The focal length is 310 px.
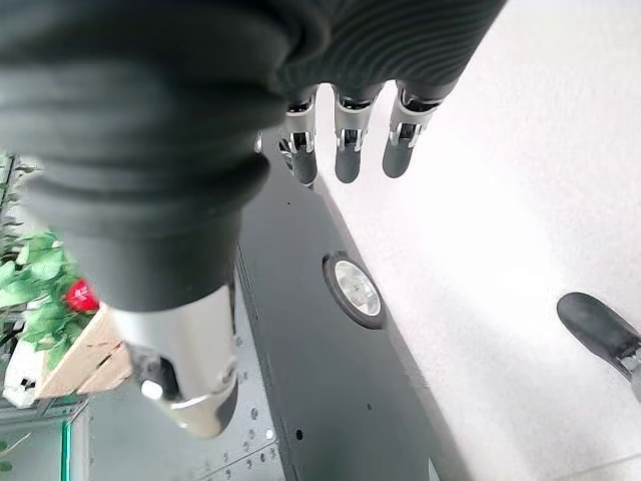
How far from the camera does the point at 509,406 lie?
1.793 ft

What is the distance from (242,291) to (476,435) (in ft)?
1.635

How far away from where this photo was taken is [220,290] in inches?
2.73

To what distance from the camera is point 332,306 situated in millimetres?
580

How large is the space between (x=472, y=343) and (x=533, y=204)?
0.284 meters

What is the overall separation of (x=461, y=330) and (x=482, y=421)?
16.1cm

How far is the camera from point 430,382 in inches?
25.23

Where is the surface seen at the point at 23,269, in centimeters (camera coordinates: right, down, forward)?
(-43.0, 2.2, 48.5)

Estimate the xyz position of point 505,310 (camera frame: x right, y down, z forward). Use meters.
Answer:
(0.371, 0.102, 0.584)

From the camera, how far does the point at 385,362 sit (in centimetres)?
58.4

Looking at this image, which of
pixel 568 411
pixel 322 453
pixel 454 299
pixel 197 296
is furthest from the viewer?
pixel 454 299

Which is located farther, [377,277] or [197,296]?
[377,277]

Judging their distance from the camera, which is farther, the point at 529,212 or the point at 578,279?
the point at 529,212

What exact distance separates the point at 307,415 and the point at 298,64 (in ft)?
1.285

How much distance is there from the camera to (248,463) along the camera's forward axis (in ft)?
1.151

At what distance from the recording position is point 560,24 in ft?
2.062

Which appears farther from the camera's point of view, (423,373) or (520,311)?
(423,373)

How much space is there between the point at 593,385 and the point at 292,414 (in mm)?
473

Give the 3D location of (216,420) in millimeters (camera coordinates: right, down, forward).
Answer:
(-24, 46, 87)

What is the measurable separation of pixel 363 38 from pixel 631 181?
2.244ft

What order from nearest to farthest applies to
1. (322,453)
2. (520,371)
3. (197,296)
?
(197,296) < (322,453) < (520,371)

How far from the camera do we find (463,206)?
2.213ft

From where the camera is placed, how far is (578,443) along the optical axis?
1.567 ft
